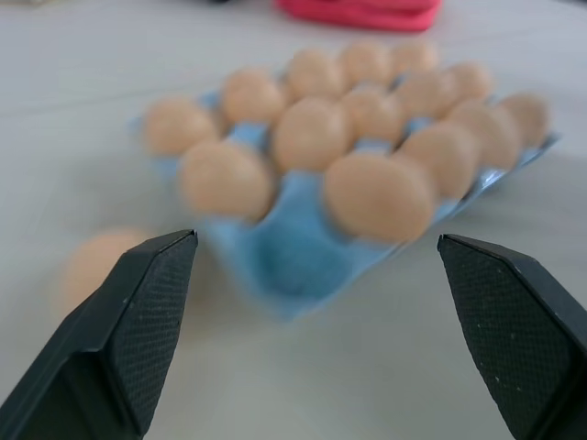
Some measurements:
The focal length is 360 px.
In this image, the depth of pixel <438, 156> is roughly seven inches.
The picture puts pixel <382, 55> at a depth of nine inches.
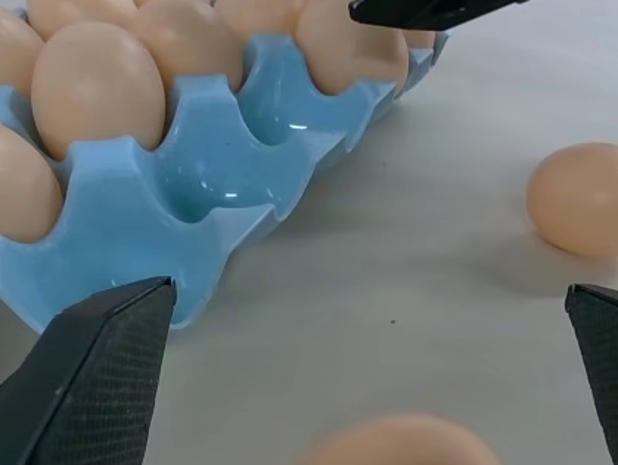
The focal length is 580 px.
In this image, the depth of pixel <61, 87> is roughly seven inches.
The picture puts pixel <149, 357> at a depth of three inches.
